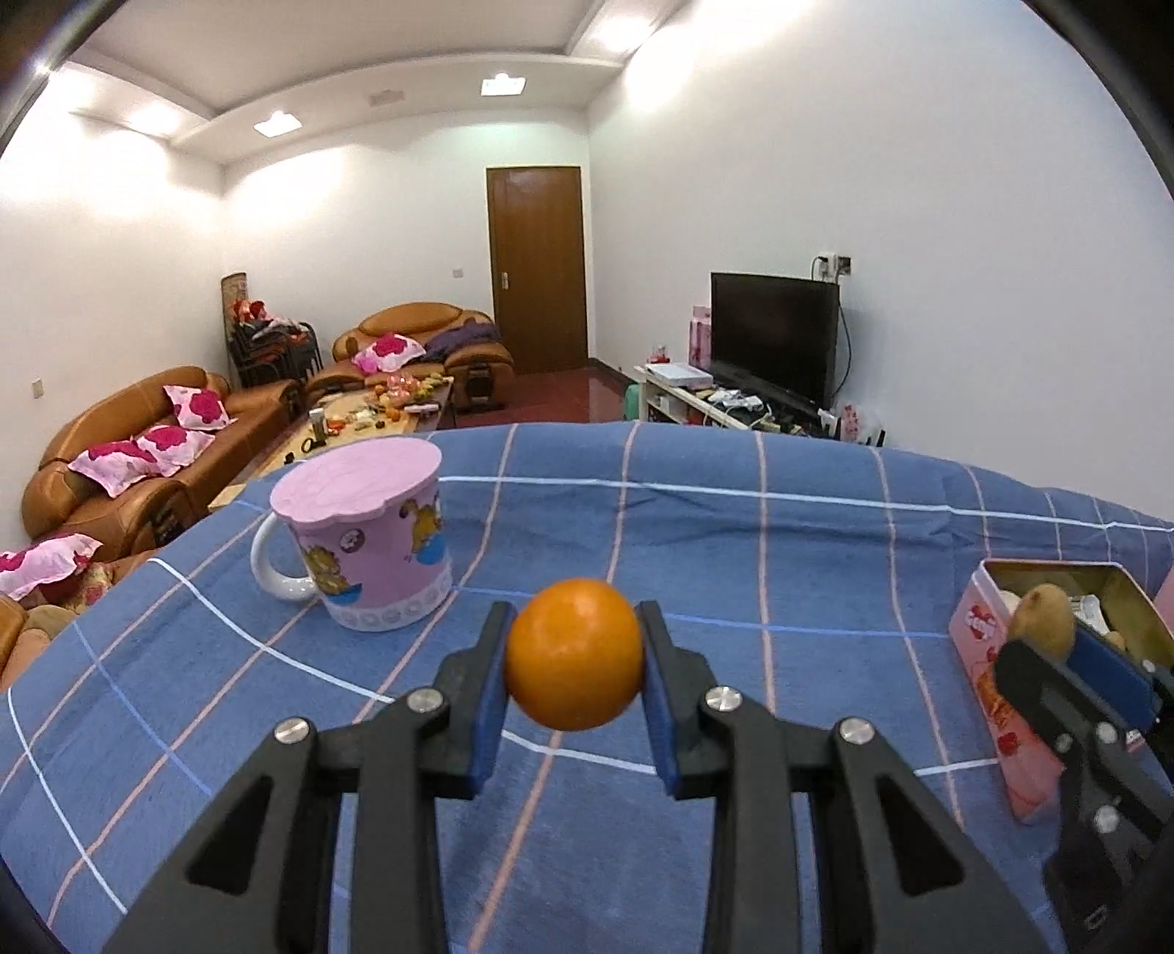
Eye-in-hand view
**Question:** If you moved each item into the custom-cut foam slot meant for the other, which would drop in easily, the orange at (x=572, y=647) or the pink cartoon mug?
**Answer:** the orange

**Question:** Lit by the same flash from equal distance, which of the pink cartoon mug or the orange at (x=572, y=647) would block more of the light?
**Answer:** the pink cartoon mug

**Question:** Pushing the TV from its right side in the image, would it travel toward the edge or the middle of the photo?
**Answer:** the middle

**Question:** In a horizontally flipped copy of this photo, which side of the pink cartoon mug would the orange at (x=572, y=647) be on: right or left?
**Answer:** left

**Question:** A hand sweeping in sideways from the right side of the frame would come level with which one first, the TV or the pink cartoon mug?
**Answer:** the TV

